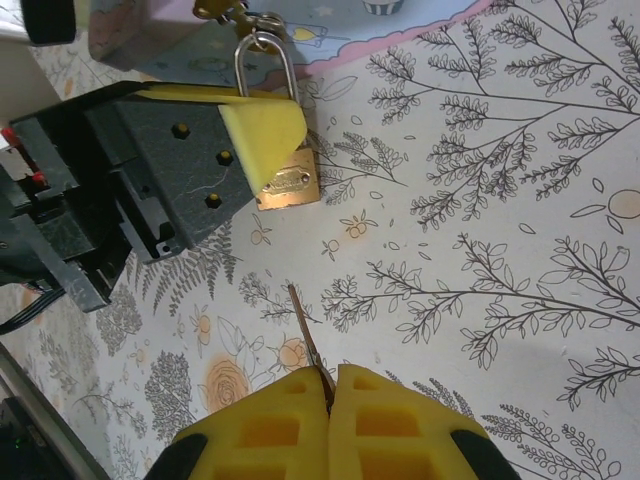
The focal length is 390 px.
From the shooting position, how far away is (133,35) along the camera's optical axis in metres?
0.160

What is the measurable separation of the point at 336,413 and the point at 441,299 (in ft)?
0.294

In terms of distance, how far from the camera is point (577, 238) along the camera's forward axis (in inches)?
4.80

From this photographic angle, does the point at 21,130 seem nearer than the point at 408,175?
Yes

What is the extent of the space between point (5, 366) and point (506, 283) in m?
0.584

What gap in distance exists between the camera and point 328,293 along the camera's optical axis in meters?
0.180

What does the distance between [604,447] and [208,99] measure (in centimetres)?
17.0

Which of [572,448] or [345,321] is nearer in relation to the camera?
[572,448]

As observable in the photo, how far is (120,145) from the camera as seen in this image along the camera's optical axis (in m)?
0.133

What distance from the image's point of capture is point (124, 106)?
127 millimetres

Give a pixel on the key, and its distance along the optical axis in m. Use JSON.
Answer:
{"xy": [306, 327], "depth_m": 0.184}

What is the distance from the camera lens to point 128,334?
292mm

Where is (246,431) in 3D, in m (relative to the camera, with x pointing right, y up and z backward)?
(-0.014, -0.034, -0.069)

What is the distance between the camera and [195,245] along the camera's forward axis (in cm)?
15.5

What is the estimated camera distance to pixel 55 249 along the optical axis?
125 millimetres

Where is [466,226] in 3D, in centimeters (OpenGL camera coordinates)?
(5.3, 0.5, -14.4)

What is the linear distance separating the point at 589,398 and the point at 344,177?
12.2 centimetres

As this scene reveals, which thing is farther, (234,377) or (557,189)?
(234,377)

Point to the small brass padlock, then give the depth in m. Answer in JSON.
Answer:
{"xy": [292, 186], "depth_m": 0.180}
